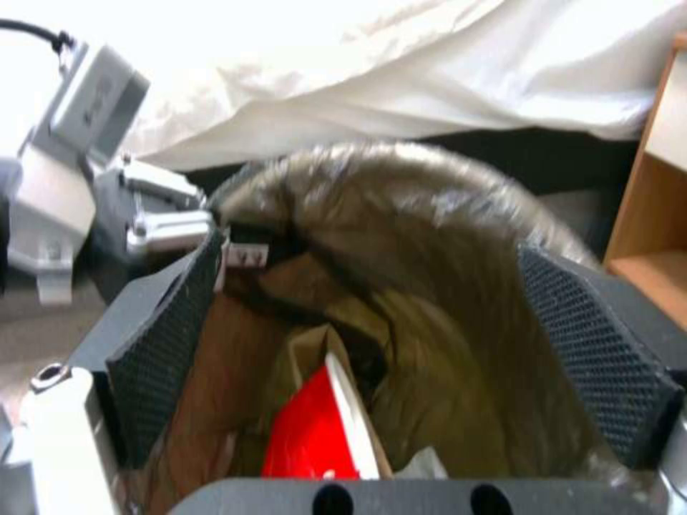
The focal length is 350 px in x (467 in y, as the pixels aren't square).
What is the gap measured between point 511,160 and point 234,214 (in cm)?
67.4

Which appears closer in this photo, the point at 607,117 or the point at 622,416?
the point at 622,416

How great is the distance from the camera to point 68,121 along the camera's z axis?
170mm

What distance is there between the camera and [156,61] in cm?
52.4

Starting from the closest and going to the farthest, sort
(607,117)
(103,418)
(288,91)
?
(103,418), (288,91), (607,117)

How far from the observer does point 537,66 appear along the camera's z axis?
0.623 meters

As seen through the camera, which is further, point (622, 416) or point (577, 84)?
point (577, 84)

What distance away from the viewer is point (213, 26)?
52.2 centimetres

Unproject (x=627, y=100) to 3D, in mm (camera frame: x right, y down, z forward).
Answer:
(555, -236, 667)

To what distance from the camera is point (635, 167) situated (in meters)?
0.719

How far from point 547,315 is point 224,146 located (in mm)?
572

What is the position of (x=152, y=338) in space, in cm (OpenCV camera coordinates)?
(-4.4, 1.3, 8.0)

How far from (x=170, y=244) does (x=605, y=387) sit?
0.214m

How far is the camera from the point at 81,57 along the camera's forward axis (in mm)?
170

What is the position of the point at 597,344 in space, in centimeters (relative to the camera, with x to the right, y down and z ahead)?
(6.2, 1.5, 8.4)

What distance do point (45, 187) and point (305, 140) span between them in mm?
473

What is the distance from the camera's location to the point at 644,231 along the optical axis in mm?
787

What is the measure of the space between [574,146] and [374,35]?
0.499 metres

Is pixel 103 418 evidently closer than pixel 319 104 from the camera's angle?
Yes

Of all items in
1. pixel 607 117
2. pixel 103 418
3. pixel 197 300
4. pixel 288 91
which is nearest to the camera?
pixel 103 418

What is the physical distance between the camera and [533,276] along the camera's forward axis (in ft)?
0.367

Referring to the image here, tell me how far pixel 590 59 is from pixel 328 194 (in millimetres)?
684

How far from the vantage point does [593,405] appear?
0.282ft
